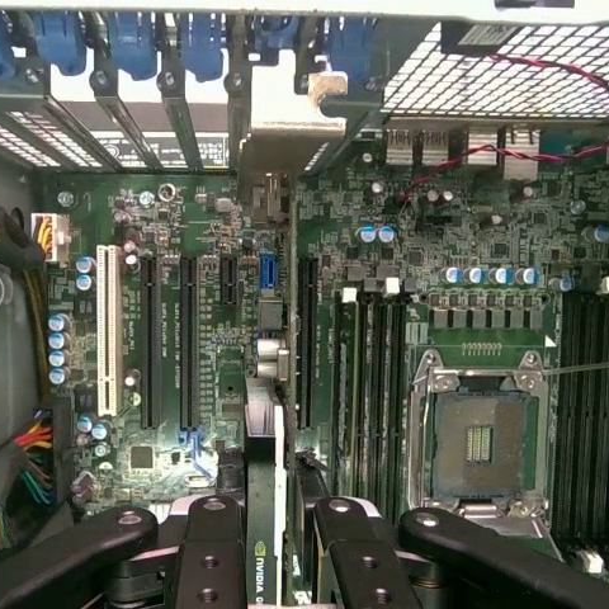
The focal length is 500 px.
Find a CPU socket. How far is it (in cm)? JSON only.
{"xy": [478, 445], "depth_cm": 27.0}
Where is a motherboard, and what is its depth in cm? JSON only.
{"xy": [184, 241], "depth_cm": 26.1}
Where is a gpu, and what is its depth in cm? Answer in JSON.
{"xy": [267, 445], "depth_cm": 13.0}
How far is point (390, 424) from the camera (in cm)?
26.8
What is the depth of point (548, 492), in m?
0.273
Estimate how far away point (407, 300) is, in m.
0.252
